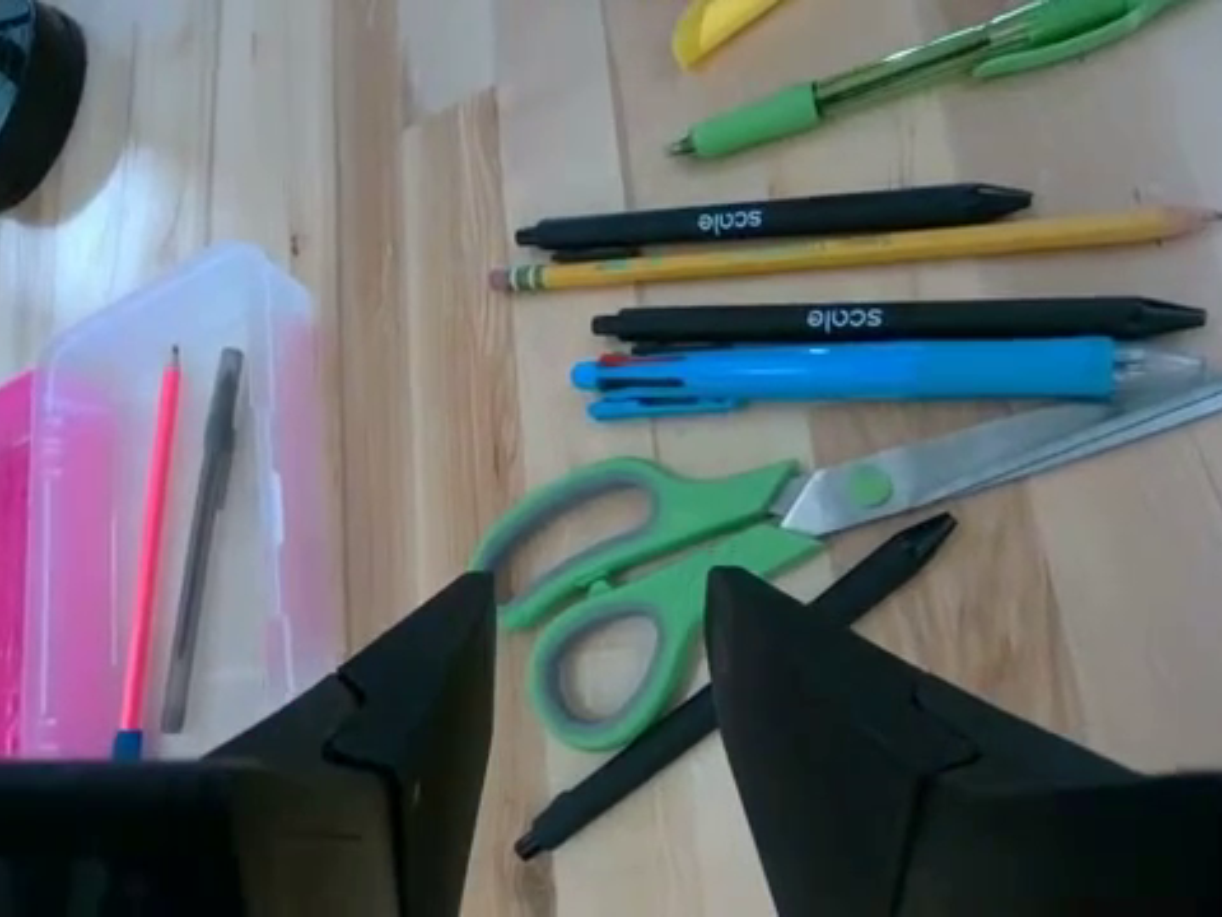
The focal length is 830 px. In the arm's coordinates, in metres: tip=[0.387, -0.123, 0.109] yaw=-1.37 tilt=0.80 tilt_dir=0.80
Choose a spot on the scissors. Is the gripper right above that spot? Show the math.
Scissors: pixel (754, 518)
Spot straight below the gripper: (807, 658)
Offset right in the picture ≈ -0.008 m
Offset up in the picture ≈ 0.035 m
Picture right, in the arm's axes = (cos(yaw), sin(yaw)) = (cos(-1.37), sin(-1.37)) = (0.199, -0.980)
Picture up, in the arm's axes = (-sin(yaw), cos(yaw)) = (0.980, 0.199)
Move = offset right · picture right + offset up · picture up = -0.008 · (0.199, -0.980) + 0.035 · (0.980, 0.199) = (0.033, 0.015) m
Goal = tip + move = (0.387, -0.123) + (0.033, 0.015) = (0.420, -0.108) m
Distance to move = √(0.033² + 0.015²) = 0.036 m
Lined up (within 0.02 m)? 0.036 ≥ 0.02, so no
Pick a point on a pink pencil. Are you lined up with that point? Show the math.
Pink pencil: pixel (131, 737)
Spot straight below the gripper: (807, 658)
Offset right in the picture ≈ -0.254 m
Offset up in the picture ≈ -0.022 m
Picture right, in the arm's axes = (cos(yaw), sin(yaw)) = (cos(-1.37), sin(-1.37)) = (0.199, -0.980)
Picture up, in the arm's axes = (-sin(yaw), cos(yaw)) = (0.980, 0.199)
Move = offset right · picture right + offset up · picture up = -0.254 · (0.199, -0.980) + (-0.022) · (0.980, 0.199) = (-0.072, 0.245) m
Goal = tip + move = (0.387, -0.123) + (-0.072, 0.245) = (0.315, 0.122) m
Distance to move = √((-0.072)² + 0.245²) = 0.255 m
Lined up (within 0.02 m)? 0.255 ≥ 0.02, so no
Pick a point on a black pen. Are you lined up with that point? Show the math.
Black pen: pixel (945, 205)
Spot straight below the gripper: (807, 658)
Offset right in the picture ≈ 0.047 m
Offset up in the picture ≈ 0.107 m
Picture right, in the arm's axes = (cos(yaw), sin(yaw)) = (cos(-1.37), sin(-1.37)) = (0.199, -0.980)
Picture up, in the arm's axes = (-sin(yaw), cos(yaw)) = (0.980, 0.199)
Move = offset right · picture right + offset up · picture up = 0.047 · (0.199, -0.980) + 0.107 · (0.980, 0.199) = (0.114, -0.025) m
Goal = tip + move = (0.387, -0.123) + (0.114, -0.025) = (0.501, -0.148) m
Distance to move = √(0.114² + (-0.025)²) = 0.117 m
Lined up (within 0.02 m)? 0.117 ≥ 0.02, so no
